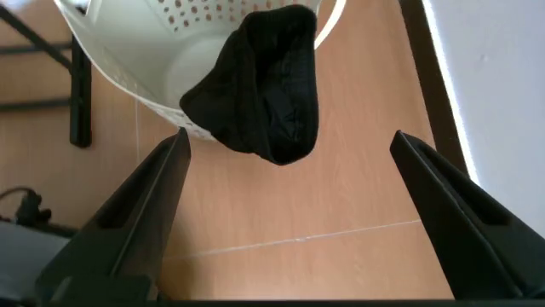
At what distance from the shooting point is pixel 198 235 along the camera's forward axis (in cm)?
67.0

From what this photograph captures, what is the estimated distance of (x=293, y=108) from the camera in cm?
38.7

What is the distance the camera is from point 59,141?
0.70 metres

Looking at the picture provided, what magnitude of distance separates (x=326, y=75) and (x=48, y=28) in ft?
2.65

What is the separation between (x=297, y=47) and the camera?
373 mm

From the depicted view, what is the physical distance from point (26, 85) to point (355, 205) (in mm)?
936

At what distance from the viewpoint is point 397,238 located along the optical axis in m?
0.71

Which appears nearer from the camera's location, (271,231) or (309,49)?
(309,49)

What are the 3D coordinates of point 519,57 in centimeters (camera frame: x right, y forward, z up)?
(49.6, 54.3, 19.6)

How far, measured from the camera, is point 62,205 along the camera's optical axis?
26.14 inches

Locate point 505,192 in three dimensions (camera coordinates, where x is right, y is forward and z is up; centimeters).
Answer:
(51.6, 59.9, -8.3)

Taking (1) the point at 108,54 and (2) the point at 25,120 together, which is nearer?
(1) the point at 108,54

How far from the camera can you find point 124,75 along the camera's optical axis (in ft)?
1.69

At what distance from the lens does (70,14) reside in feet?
1.33

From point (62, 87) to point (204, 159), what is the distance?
0.44 meters

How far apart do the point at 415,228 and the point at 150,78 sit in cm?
78.5

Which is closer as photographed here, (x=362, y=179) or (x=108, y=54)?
(x=108, y=54)

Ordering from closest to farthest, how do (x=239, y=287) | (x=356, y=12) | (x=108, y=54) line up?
(x=108, y=54) → (x=239, y=287) → (x=356, y=12)

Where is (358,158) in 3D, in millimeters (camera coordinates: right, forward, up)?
(236, 752, -10)

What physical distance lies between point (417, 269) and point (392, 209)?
16.0 centimetres

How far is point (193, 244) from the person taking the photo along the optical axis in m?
0.67

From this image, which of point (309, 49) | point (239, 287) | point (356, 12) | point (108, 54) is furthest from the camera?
point (356, 12)

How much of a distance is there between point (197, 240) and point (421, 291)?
1.863 feet
